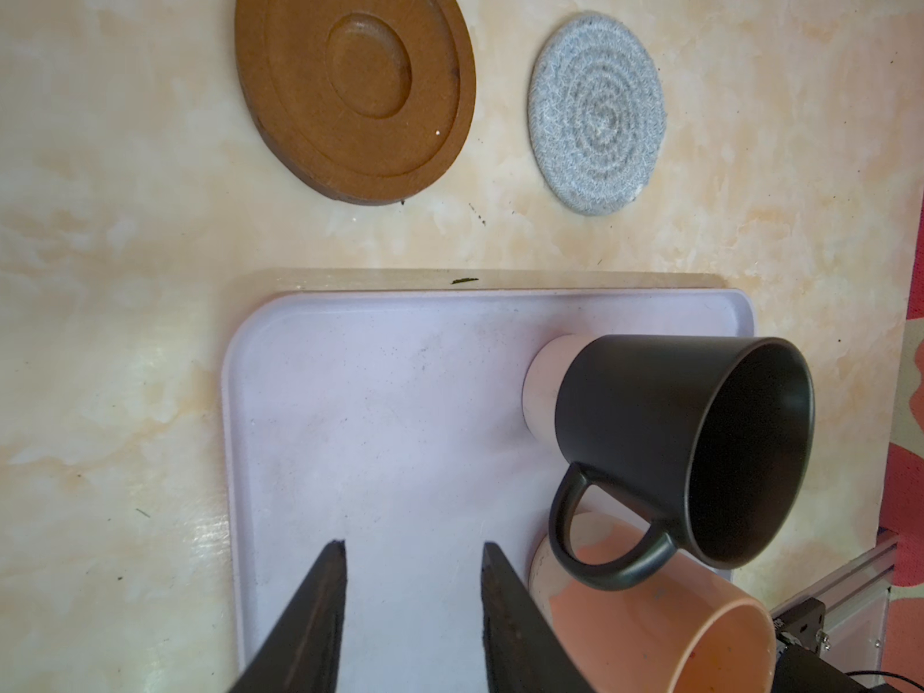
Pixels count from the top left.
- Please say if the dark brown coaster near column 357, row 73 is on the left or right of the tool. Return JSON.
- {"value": "left"}
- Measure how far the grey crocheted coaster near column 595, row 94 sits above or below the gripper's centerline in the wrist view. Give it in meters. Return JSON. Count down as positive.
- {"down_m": -0.106}
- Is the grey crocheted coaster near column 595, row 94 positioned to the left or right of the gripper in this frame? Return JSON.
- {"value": "right"}
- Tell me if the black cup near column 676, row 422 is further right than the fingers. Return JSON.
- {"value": true}
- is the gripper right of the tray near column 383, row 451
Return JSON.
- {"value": true}
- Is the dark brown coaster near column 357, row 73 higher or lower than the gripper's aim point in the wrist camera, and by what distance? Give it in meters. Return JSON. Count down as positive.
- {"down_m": -0.109}
